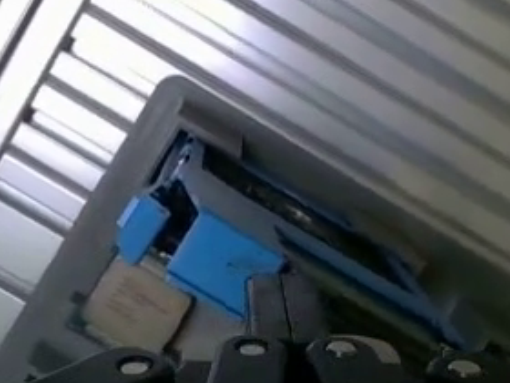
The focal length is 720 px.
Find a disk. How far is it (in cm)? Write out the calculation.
Location: (223, 254)
Edge pixels: (205, 300), (244, 234)
Apparent span = √((244 − 205)² + (300 − 234)²) = 77 px
Physical span ≈ 2.0 cm
Distance = focal length × physical span / apparent span = 720 × 2.0 / 77 = 18.7 cm
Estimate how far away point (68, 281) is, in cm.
35.2
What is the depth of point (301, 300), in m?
0.14
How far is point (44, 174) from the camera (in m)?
0.36
